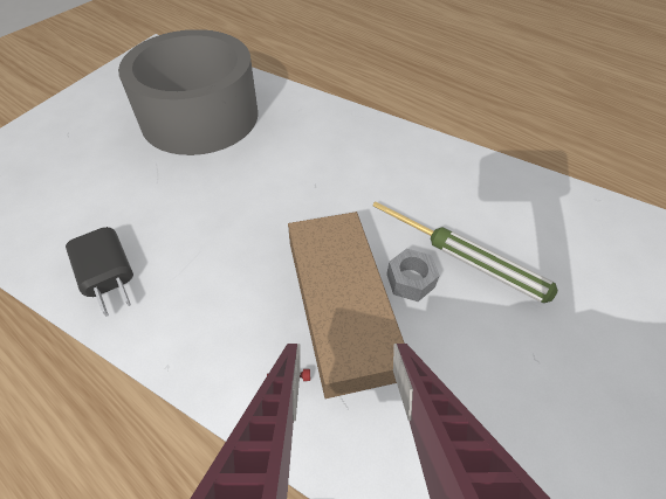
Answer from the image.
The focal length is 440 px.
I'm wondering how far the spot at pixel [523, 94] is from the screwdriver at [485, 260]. approximately 8.1in
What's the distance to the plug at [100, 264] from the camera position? approximately 9.8in
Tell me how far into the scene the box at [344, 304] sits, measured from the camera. approximately 9.0in
